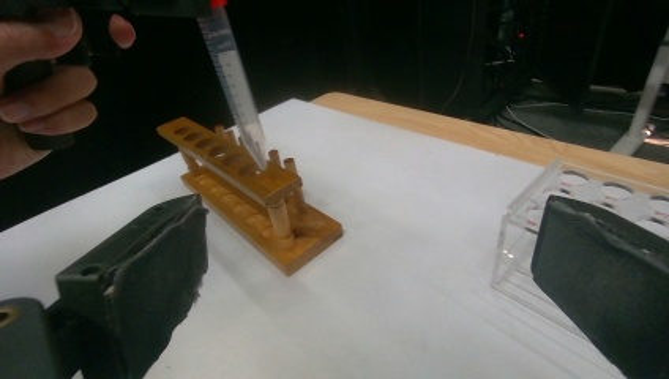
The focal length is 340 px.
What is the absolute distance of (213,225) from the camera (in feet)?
1.222

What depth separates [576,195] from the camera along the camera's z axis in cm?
21.9

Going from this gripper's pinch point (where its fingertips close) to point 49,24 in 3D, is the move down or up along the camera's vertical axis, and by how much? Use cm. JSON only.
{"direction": "up", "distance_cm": 8.4}

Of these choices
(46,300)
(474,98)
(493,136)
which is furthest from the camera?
(474,98)

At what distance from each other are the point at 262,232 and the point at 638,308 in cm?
29.4

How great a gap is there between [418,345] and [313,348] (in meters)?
0.072

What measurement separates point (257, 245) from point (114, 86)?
761mm

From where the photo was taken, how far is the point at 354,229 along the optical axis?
1.083 ft

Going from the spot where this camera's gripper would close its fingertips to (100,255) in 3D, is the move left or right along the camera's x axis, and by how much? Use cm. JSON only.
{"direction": "left", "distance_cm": 5.1}

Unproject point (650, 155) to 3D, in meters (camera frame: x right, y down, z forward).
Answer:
(1.208, -0.126, 1.298)

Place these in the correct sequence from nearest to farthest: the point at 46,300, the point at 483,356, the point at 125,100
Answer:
the point at 483,356 < the point at 46,300 < the point at 125,100

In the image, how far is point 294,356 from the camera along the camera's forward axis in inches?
9.31

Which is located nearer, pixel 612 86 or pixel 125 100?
pixel 125 100

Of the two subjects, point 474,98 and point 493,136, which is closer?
point 493,136

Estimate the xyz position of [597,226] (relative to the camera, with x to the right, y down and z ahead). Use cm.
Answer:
(5.4, 0.8, 7.0)

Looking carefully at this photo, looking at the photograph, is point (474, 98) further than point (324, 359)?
Yes

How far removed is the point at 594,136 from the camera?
1479mm

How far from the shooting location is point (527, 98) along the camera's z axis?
6.142 feet

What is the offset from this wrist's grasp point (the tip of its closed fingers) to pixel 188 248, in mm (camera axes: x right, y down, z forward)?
(-43, 7, -32)

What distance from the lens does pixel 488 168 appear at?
1.230 feet

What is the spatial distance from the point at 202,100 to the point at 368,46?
2.733ft

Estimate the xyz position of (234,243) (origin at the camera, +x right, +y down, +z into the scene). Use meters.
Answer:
(-0.099, 0.055, 0.342)

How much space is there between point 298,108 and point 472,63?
1.107 m

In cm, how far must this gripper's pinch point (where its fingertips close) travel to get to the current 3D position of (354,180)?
28.7

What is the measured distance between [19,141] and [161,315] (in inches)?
8.53

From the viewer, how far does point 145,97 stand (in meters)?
0.903

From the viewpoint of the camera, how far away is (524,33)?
1802mm
